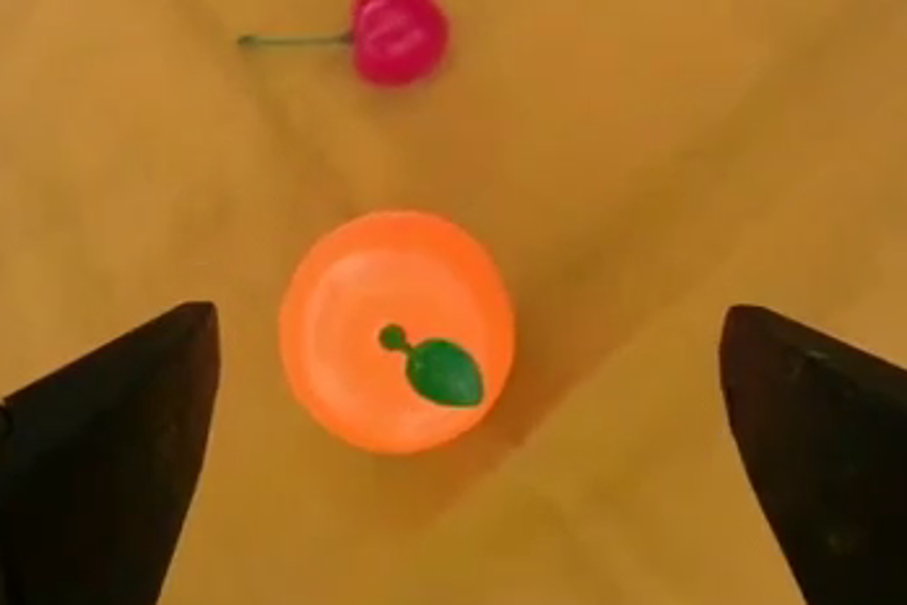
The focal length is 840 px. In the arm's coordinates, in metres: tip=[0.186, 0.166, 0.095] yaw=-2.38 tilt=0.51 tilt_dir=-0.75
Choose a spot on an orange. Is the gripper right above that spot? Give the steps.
Orange: at (396, 305)
Going straight down, the gripper lands at: (438, 345)
Gap right in the image ~ -0.009 m
Gap up in the image ~ 0.008 m
Image right, in the arm's axes = (cos(yaw), sin(yaw)) = (cos(-2.38), sin(-2.38)) = (-0.724, -0.690)
Image up, in the arm's axes = (-sin(yaw), cos(yaw)) = (0.690, -0.724)
Move = gap right * image right + gap up * image up = -0.009 * (-0.724, -0.690) + 0.008 * (0.690, -0.724) = (0.012, 0.000) m
Target = tip + move = (0.186, 0.166) + (0.012, 0.000) = (0.198, 0.166) m
Distance to move = sqrt(0.012**2 + 0.000**2) = 0.012 m
Lined up (within 0.02 m)? 0.012 < 0.02, so yes
